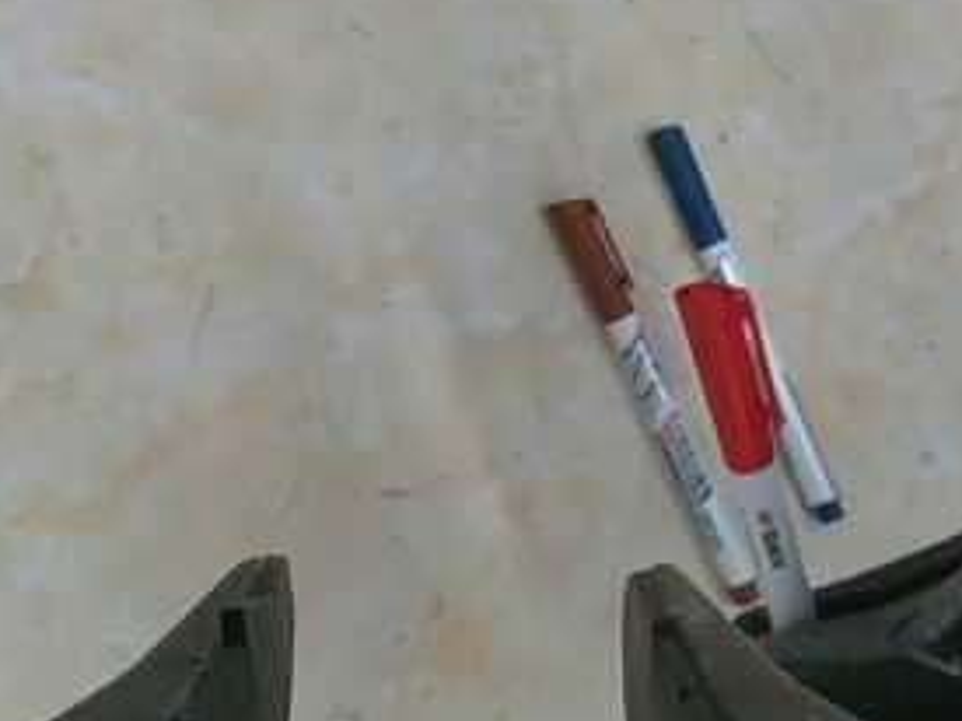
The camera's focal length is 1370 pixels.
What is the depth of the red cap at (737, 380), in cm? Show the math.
Real size ~ 4.1 cm
Opposite edges: (709, 282), (762, 467)
Apparent size = sqrt((762 - 709)**2 + (467 - 282)**2) = 192 px
Distance from the camera = focal length * real size / apparent size = 1370 * 4.1 / 192 = 29.3 cm
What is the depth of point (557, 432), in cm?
42.3
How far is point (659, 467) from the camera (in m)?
0.436
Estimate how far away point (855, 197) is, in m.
0.487
